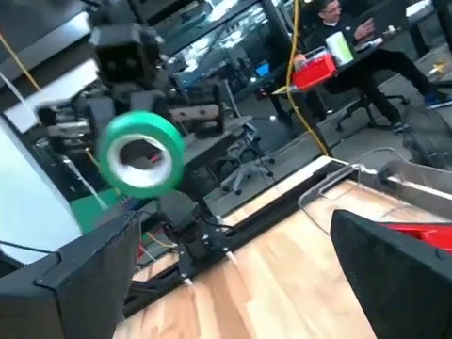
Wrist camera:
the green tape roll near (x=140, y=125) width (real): 6.1 cm
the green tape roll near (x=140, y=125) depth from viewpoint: 21.4 cm
